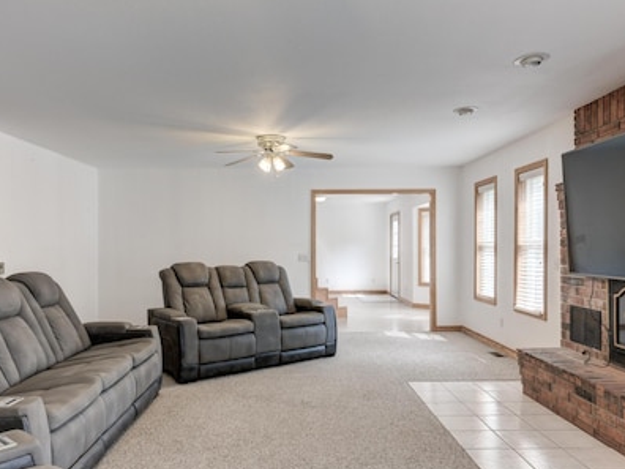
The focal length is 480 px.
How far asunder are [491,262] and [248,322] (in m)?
3.20

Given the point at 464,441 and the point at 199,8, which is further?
the point at 464,441

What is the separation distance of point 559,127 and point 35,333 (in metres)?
4.61

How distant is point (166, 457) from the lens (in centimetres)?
272

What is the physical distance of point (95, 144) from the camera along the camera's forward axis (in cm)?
522

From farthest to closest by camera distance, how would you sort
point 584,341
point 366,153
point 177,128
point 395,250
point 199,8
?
point 395,250 → point 366,153 → point 177,128 → point 584,341 → point 199,8

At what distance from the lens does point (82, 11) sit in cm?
235

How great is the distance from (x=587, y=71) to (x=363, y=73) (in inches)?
57.3

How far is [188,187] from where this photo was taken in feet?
22.2

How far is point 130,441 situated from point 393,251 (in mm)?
9190

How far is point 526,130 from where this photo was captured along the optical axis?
479cm

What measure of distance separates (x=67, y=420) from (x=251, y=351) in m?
2.55

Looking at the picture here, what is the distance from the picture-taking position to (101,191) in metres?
6.75

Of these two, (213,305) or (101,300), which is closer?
(213,305)

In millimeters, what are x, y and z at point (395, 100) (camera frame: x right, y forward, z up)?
(638, 3787, 1032)

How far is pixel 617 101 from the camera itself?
11.8ft

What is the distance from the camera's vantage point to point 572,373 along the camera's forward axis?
3.33m

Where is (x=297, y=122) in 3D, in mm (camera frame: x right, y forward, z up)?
(-141, 4383, 1005)

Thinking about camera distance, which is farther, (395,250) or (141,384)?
(395,250)

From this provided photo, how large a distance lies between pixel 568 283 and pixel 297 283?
142 inches

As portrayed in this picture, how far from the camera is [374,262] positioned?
481 inches

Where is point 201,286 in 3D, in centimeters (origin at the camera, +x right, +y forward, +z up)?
(-124, 524, -58)

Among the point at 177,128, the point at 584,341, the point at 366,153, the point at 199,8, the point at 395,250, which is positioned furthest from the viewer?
the point at 395,250
